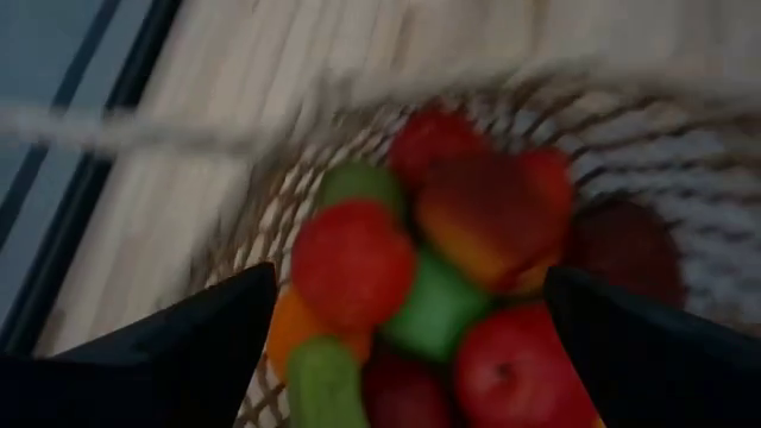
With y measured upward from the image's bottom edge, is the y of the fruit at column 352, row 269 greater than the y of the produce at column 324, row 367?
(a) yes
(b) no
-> (a)
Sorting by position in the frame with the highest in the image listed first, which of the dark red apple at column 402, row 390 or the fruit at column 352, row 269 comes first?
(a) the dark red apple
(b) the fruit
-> (b)
